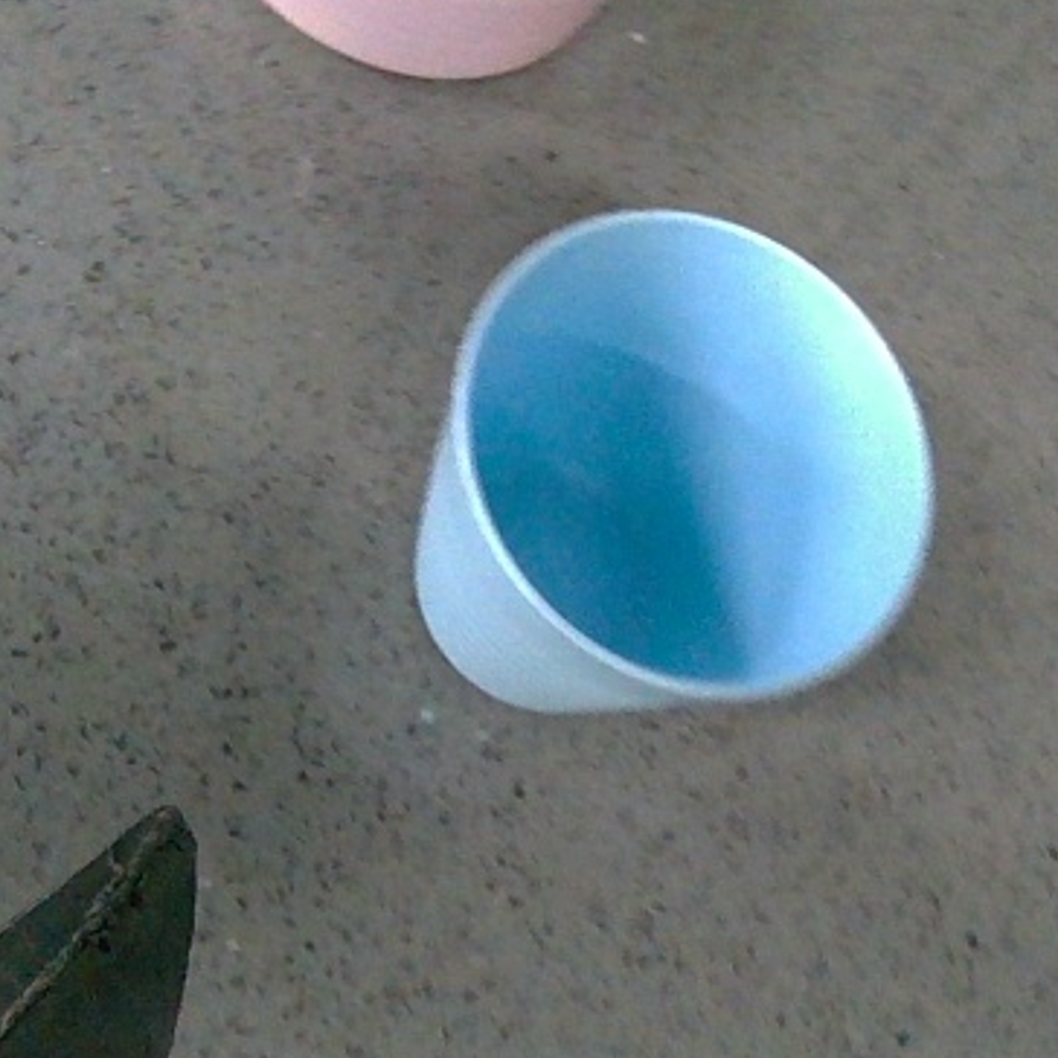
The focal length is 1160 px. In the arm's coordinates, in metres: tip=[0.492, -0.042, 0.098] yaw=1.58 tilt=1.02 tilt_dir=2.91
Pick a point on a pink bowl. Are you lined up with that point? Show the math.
Pink bowl: pixel (393, 21)
Spot straight below the gripper: (350, 983)
Offset right in the picture ≈ -0.019 m, after correcting for the viewing angle (in raw pixels, the point is right of the landing spot)
Offset up in the picture ≈ 0.188 m
Picture right, in the arm's axes = (cos(yaw), sin(yaw)) = (cos(1.58), sin(1.58)) = (-0.009, 1.000)
Picture up, in the arm's axes = (-sin(yaw), cos(yaw)) = (-1.000, -0.009)
Move = offset right · picture right + offset up · picture up = -0.019 · (-0.009, 1.000) + 0.188 · (-1.000, -0.009) = (-0.188, -0.021) m
New position = tip + move = (0.492, -0.042) + (-0.188, -0.021) = (0.304, -0.063) m
Length of the move = √((-0.188)² + (-0.021)²) = 0.189 m
Lined up (within 0.02 m)? 0.189 ≥ 0.02, so no
